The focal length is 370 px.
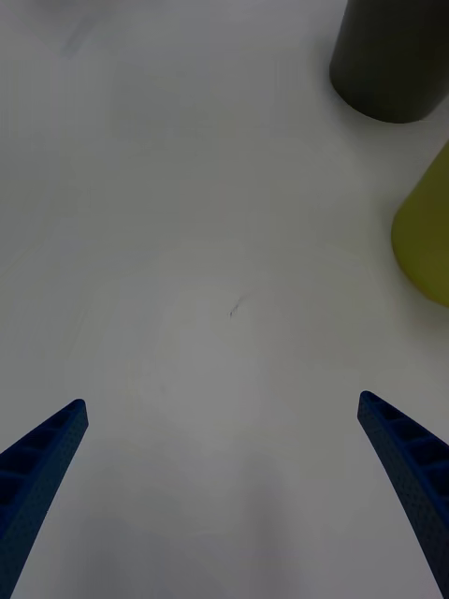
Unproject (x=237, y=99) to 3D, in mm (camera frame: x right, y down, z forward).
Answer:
(21, -258, 464)

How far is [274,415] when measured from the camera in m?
0.33

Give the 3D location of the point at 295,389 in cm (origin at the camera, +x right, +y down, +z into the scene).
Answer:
(6.8, 8.0, 33.8)

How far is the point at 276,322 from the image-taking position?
1.185 ft

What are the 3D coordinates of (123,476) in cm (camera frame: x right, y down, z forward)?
(-7.8, 14.0, 29.2)

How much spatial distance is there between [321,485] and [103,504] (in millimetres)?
178

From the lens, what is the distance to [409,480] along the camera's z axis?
116mm

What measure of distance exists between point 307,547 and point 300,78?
545 millimetres

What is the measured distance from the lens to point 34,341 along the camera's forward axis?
32.6 centimetres

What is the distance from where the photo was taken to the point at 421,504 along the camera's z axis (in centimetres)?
10.8

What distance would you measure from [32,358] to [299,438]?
0.24 metres

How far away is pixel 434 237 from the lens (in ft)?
1.13

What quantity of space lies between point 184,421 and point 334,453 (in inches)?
5.26

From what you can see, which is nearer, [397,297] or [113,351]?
[113,351]

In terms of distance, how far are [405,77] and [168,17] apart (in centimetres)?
32.4

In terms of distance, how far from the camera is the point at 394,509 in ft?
1.02

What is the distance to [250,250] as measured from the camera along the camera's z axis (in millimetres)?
389

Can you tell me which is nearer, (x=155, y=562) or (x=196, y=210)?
(x=155, y=562)

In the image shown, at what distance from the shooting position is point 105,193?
0.39 metres

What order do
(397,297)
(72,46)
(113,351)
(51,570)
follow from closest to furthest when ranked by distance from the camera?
(51,570) → (113,351) → (397,297) → (72,46)

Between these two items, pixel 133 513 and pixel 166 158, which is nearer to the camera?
pixel 133 513

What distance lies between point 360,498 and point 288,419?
0.09 metres

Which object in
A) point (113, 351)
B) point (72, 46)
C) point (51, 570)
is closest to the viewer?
point (51, 570)
